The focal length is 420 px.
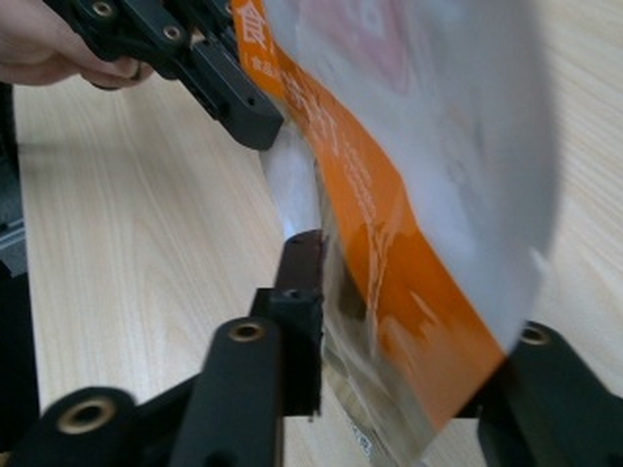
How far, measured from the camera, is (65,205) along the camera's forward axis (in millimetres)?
288

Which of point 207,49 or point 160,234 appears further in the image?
point 160,234

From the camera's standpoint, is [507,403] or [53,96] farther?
[53,96]

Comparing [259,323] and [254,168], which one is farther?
[254,168]

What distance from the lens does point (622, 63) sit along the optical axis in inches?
10.52

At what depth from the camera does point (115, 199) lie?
28.2cm

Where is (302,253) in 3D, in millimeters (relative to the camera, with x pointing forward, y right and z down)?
(91, -2, 4)

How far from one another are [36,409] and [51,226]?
0.13 m

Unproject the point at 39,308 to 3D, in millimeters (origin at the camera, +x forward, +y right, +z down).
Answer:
(241, -153, 42)

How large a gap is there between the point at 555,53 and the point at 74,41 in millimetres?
292

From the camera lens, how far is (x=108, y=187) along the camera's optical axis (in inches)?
11.45

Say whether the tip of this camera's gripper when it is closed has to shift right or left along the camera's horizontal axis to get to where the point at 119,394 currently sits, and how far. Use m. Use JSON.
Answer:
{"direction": "left", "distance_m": 0.039}

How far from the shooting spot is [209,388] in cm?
5.9

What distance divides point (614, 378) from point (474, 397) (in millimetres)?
132

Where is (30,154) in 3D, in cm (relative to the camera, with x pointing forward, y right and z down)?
(33.0, -21.8, -6.1)

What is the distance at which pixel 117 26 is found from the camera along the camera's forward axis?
6.05 inches

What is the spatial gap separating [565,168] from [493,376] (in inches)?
7.99

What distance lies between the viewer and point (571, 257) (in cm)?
19.9

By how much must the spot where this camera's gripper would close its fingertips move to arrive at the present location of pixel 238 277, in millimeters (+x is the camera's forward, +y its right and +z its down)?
(117, -50, 17)

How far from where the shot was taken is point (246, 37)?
15.2 centimetres

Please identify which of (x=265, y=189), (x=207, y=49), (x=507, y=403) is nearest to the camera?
(x=507, y=403)

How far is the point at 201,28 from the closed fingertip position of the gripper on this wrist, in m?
0.12

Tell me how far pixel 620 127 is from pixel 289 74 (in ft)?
0.70

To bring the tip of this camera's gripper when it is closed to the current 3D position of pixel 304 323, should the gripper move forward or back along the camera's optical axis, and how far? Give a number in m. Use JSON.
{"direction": "back", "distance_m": 0.037}

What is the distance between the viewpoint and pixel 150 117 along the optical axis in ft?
1.08

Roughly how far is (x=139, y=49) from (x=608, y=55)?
29.1 centimetres

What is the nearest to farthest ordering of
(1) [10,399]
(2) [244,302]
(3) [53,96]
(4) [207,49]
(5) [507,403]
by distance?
(5) [507,403] → (4) [207,49] → (2) [244,302] → (1) [10,399] → (3) [53,96]
